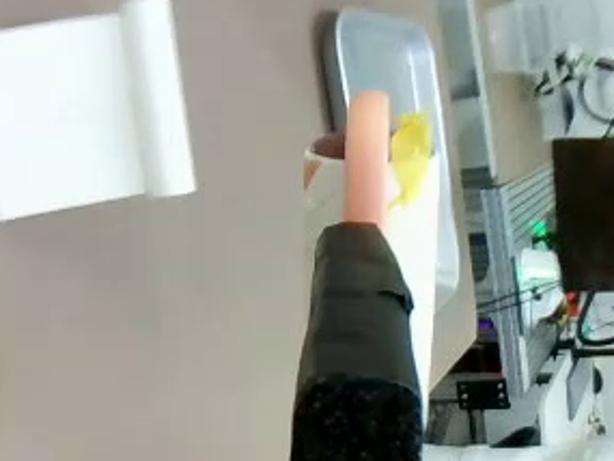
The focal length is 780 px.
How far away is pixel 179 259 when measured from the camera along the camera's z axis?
55.0 centimetres

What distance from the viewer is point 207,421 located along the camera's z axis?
0.562 meters

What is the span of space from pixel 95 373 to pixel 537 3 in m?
3.595

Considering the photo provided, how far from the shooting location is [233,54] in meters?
0.633

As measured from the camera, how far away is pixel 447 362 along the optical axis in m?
1.045

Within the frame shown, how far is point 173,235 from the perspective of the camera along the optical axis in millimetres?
546

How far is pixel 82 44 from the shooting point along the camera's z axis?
40.7 cm

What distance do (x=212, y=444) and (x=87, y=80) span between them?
29.0cm

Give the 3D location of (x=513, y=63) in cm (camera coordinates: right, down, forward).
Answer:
(61.2, -49.9, 223.2)

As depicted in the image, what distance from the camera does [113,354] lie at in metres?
0.481

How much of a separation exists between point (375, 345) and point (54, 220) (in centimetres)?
35.7

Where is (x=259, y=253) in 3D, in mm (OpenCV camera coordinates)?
(-39, 18, 643)

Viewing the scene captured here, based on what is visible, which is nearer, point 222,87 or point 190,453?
point 190,453

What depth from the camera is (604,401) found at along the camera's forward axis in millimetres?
3533

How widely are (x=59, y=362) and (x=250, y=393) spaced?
209 mm

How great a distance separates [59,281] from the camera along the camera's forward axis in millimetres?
446

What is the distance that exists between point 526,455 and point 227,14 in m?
0.751

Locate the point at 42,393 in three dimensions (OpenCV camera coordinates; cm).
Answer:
(-15.2, 9.2, 42.4)

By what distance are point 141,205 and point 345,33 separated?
0.381m
